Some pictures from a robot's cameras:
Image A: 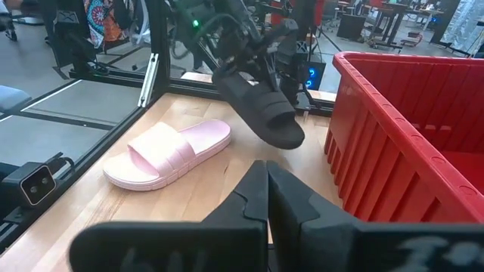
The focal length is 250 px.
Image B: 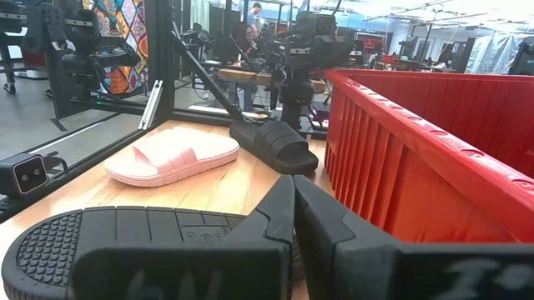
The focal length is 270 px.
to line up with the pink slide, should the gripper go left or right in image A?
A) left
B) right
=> A)
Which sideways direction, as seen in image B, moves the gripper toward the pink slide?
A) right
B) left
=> B)
